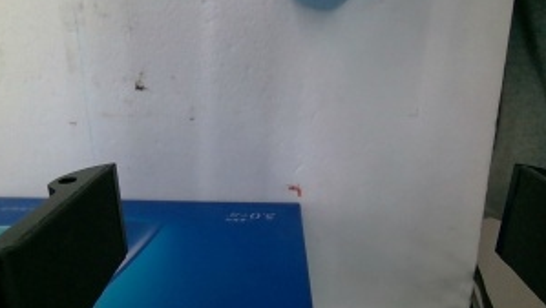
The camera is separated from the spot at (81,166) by 29.7 cm.
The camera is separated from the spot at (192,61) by 27.9 cm.
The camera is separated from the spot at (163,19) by 27.3 cm.
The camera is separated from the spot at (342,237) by 30.6 cm.
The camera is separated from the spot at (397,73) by 27.9 cm.
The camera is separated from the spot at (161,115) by 28.8 cm.
